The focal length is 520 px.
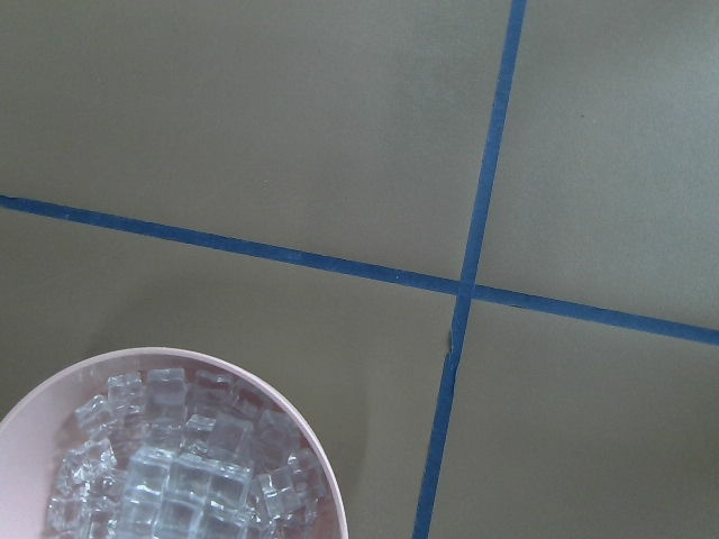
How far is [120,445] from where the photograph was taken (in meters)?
0.312

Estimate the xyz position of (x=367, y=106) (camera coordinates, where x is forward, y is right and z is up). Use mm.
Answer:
(372, 5, 116)

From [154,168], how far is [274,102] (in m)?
0.099

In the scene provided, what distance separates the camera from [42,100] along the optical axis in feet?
1.264

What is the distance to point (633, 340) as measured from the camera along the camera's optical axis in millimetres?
349

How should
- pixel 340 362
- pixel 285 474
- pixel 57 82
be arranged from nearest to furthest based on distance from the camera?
1. pixel 285 474
2. pixel 340 362
3. pixel 57 82

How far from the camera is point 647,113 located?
0.361 metres

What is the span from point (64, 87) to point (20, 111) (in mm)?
38

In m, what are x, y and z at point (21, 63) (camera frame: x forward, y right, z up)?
(0.389, -0.255, 0.154)

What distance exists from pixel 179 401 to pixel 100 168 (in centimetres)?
18.5

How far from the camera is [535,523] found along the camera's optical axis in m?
0.343

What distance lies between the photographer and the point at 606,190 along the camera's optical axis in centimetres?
35.8

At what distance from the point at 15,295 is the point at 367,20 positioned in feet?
1.062

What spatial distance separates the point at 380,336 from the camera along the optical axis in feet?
1.174

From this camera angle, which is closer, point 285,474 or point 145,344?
point 285,474

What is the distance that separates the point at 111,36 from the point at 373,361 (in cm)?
30.8

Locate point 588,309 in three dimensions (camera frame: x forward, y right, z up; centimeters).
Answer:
(35.3, 15.4, -2.8)

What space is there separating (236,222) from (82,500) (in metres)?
0.198

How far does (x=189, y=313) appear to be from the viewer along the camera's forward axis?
366mm

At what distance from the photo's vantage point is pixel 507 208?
0.361 m

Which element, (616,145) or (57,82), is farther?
(57,82)

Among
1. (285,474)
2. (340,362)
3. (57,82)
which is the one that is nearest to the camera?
(285,474)
